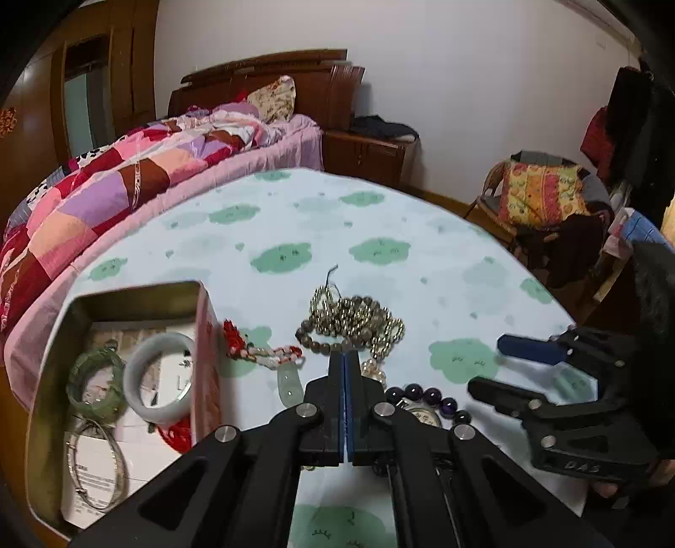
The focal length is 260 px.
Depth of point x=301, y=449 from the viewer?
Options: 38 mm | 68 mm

68 mm

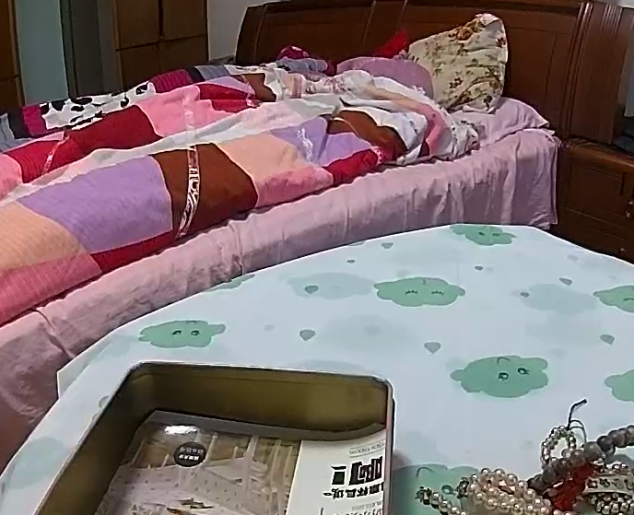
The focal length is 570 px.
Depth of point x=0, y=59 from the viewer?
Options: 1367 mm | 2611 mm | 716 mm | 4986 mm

2611 mm

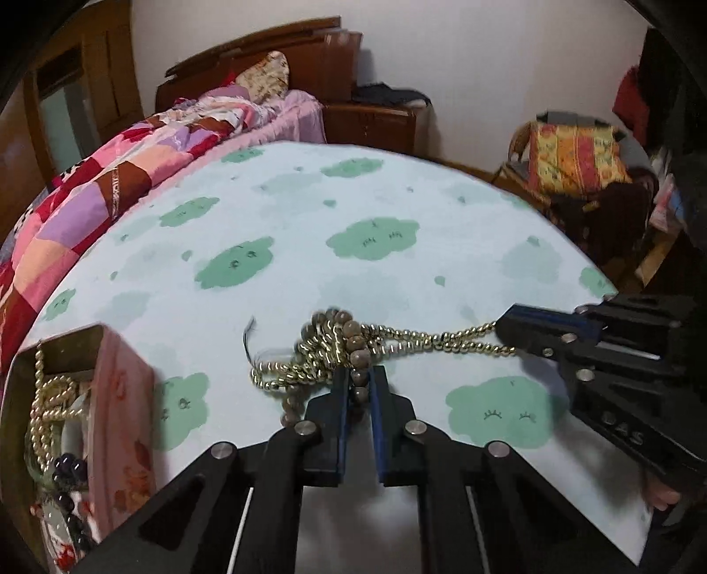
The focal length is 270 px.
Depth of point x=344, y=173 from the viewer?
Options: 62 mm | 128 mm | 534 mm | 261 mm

261 mm

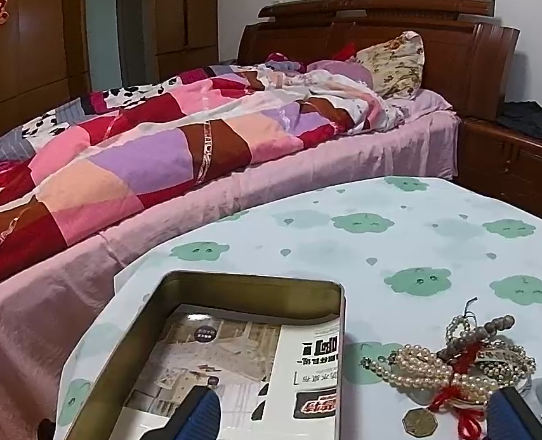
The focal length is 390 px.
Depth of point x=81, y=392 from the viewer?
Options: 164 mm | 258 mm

258 mm

